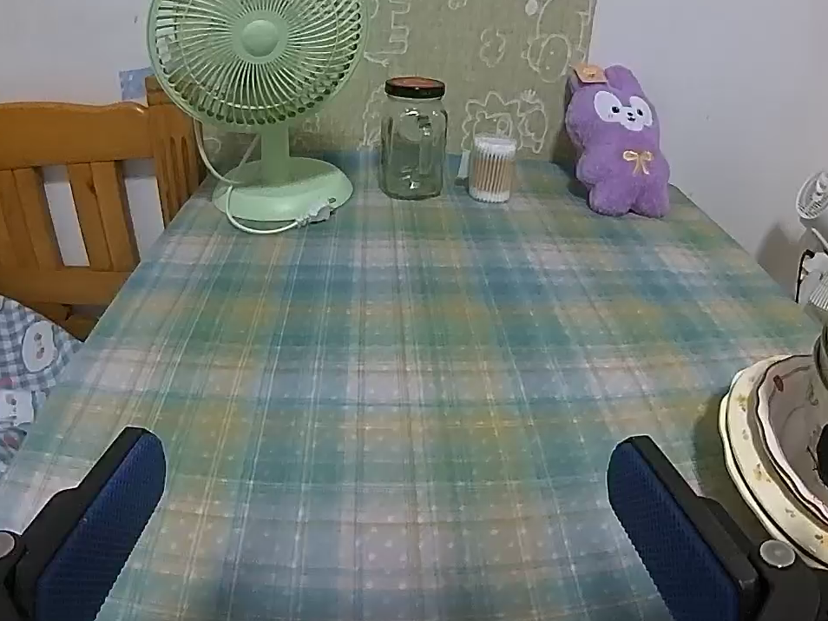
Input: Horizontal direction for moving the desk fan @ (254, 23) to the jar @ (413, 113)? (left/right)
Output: Right.
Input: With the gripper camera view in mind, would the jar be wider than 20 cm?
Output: Nope.
